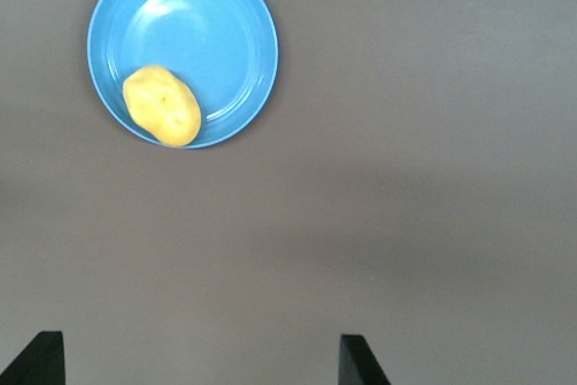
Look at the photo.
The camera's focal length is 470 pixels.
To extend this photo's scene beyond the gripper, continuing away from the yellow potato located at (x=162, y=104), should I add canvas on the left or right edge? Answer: Right
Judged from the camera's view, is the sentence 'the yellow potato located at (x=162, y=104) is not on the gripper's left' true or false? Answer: False
